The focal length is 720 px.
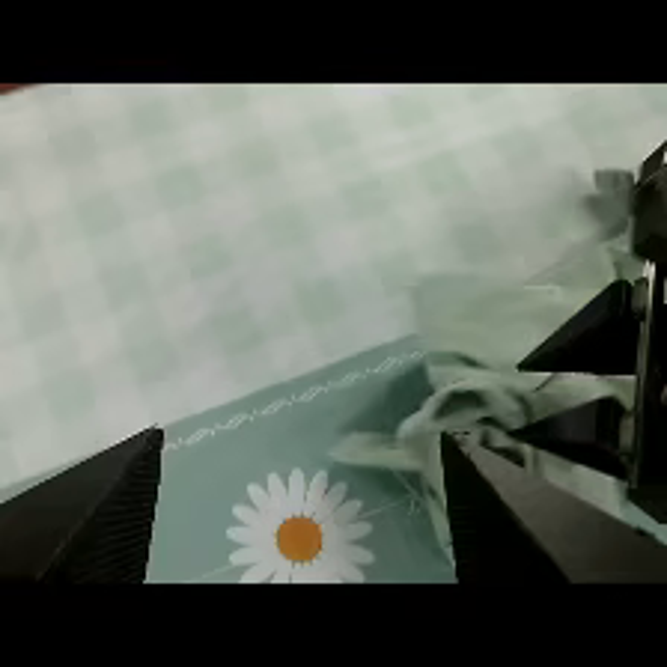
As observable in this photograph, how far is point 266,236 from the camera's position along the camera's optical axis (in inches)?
25.65

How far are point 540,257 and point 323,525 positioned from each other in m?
0.306

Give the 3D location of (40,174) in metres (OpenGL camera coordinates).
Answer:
(-0.253, 0.160, -0.669)

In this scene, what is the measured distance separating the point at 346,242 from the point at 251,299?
0.101 meters

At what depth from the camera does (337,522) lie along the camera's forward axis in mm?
588

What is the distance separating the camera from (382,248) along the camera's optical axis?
0.648 meters

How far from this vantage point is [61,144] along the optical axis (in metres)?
0.676

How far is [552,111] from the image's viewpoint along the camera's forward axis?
26.78 inches

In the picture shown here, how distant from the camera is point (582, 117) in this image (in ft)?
2.225

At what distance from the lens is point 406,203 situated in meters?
0.658

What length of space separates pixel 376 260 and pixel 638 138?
277 mm

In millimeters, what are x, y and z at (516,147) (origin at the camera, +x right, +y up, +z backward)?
(193, 186, -671)

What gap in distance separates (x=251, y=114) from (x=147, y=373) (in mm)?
266

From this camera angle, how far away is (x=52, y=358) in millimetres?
626

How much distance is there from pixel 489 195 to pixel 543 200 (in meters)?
0.049

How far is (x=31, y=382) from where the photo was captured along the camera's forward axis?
24.45 inches

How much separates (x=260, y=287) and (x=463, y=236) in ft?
0.621

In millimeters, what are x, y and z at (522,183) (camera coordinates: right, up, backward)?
(196, 150, -662)
